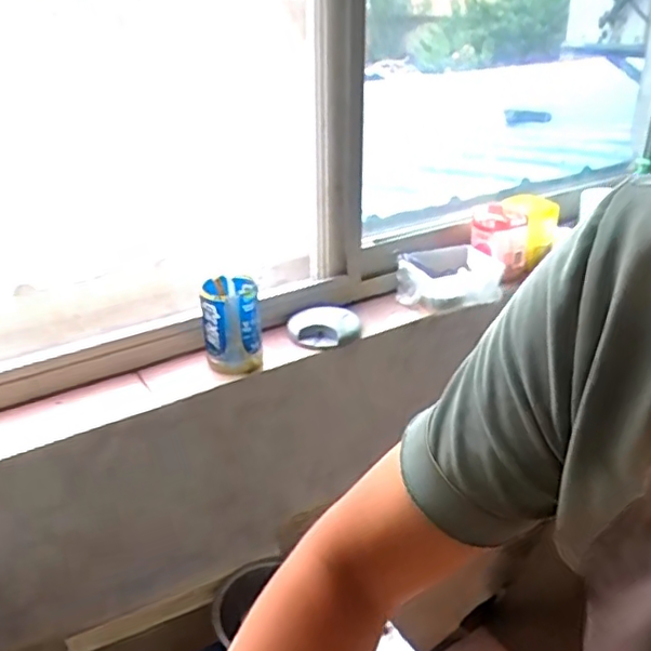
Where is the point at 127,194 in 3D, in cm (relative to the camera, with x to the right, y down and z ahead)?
(-25.0, -16.6, 83.0)

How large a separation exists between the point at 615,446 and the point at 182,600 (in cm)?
90.4

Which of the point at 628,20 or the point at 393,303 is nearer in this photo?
the point at 393,303

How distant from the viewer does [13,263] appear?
35.38 inches

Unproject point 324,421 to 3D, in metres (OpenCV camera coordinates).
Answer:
(-0.001, 0.154, 1.059)

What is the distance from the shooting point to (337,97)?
0.991 m

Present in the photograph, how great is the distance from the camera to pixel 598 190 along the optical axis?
1.467 m

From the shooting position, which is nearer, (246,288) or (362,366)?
(246,288)

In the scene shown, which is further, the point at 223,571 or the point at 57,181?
the point at 223,571

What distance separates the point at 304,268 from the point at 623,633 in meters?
0.944

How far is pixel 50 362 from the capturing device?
2.944ft

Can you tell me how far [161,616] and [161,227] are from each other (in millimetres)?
595

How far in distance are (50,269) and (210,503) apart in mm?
420

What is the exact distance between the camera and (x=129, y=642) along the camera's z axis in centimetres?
101.1

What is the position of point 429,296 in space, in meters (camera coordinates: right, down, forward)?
(0.176, -0.048, 1.111)

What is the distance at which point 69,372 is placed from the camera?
0.927m

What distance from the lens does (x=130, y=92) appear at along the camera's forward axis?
572mm

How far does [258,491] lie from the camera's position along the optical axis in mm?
1039

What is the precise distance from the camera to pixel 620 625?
0.292m

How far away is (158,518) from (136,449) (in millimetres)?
133

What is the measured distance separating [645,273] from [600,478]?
91 millimetres

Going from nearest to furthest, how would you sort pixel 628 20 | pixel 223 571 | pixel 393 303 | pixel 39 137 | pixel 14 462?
1. pixel 39 137
2. pixel 14 462
3. pixel 223 571
4. pixel 393 303
5. pixel 628 20

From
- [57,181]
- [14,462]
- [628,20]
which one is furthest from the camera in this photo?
[628,20]
